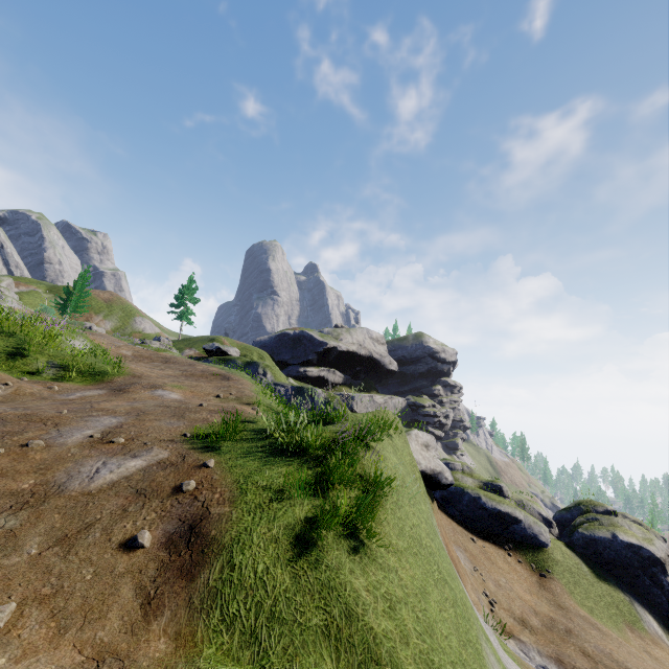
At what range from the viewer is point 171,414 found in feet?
32.3

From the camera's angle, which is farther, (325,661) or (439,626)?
(439,626)

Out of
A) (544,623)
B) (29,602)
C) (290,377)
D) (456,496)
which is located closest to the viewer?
(29,602)

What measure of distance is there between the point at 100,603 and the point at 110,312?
66594mm

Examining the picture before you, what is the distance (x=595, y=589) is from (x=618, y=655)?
5.51 meters

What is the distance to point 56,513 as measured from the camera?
4859 millimetres

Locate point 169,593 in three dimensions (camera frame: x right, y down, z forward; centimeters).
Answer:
(-201, 316, 409)

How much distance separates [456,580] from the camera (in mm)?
8539

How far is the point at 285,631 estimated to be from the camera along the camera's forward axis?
13.7 ft

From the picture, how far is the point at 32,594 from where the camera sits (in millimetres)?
3730

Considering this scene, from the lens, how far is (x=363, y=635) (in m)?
4.52

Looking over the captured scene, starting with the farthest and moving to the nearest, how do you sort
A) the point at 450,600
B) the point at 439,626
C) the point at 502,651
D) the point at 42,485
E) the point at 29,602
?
1. the point at 502,651
2. the point at 450,600
3. the point at 439,626
4. the point at 42,485
5. the point at 29,602

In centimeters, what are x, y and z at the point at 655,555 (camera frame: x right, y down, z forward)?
(1896, 1304, 1973)

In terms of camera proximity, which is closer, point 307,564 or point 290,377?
point 307,564

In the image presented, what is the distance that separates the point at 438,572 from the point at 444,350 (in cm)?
6753

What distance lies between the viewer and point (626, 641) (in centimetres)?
1586

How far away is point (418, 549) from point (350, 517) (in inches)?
103

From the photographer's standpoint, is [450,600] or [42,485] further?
[450,600]

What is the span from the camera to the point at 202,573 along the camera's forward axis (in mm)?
4297

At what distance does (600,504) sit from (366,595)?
1032 inches

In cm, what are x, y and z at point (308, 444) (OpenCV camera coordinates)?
(-61, 265, 802)

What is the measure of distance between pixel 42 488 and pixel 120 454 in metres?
1.43

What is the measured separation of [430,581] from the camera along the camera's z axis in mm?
6688
